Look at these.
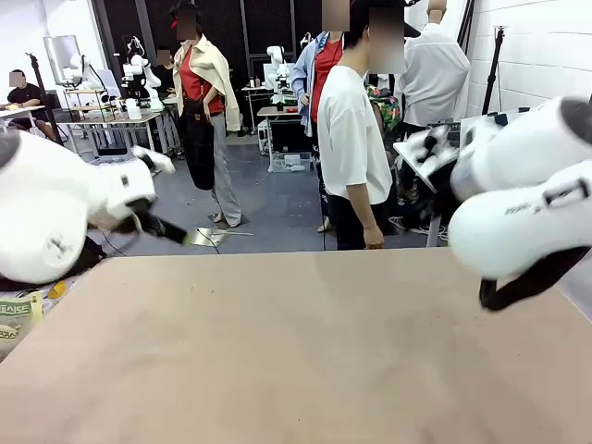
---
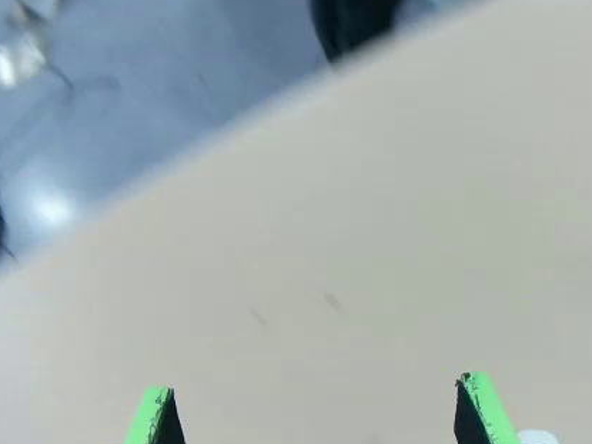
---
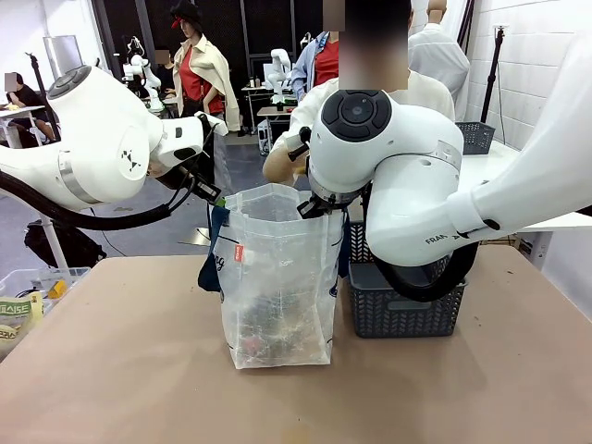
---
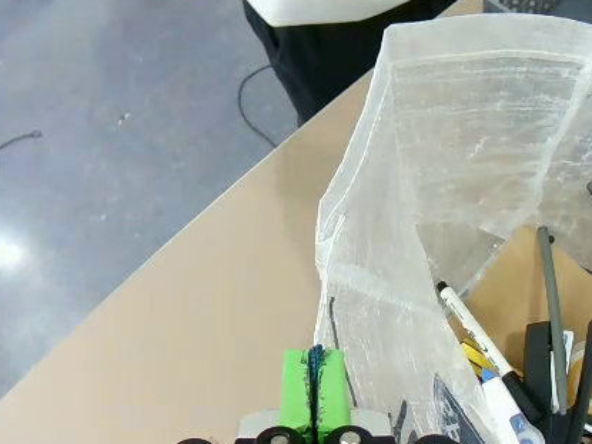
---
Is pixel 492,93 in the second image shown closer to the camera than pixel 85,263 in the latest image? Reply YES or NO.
YES.
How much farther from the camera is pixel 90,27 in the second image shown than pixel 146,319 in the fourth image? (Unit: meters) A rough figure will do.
1.6 m.
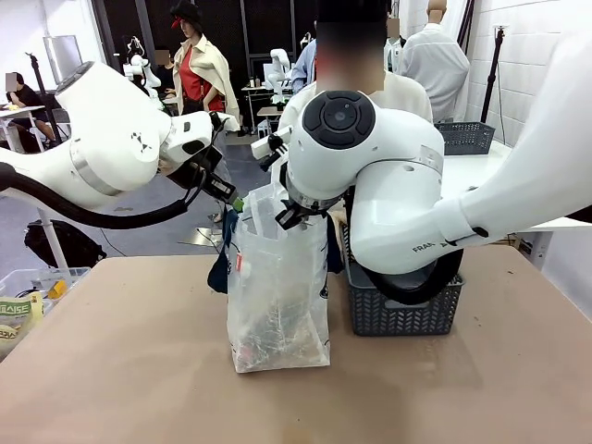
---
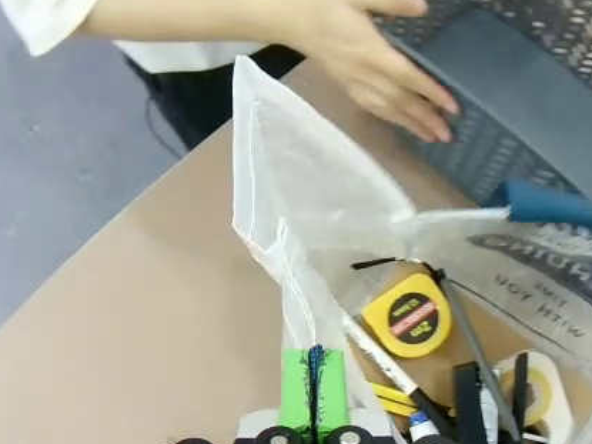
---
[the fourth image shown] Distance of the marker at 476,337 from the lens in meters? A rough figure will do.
0.4 m.
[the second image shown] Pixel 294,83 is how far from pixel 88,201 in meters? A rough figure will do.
0.8 m.
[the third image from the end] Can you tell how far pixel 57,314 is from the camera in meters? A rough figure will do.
1.5 m.
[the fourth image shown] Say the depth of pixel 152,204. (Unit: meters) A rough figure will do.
1.5 m.
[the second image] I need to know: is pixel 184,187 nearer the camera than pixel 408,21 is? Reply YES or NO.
YES.
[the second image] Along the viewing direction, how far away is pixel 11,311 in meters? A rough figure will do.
0.5 m.
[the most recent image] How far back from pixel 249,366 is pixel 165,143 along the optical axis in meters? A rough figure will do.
1.1 m.
